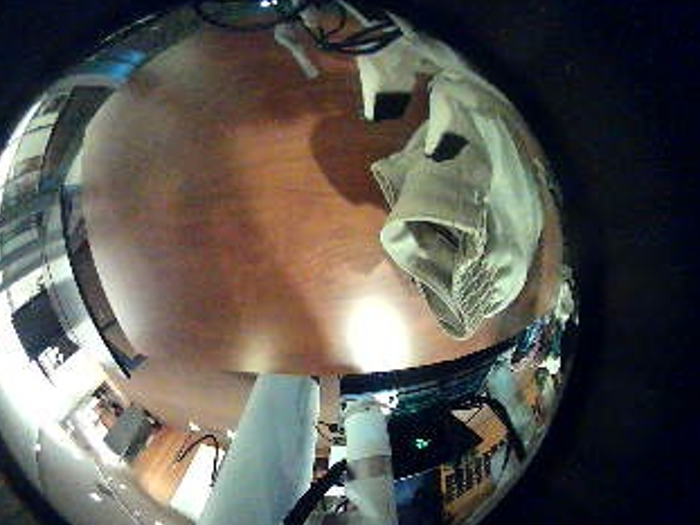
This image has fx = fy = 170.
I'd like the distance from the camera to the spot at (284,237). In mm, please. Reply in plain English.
Approximately 153 millimetres.
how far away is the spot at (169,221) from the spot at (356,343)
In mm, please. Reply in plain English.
That's roughly 272 millimetres.
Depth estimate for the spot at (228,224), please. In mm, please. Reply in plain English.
The camera is 138 millimetres from the spot at (228,224).
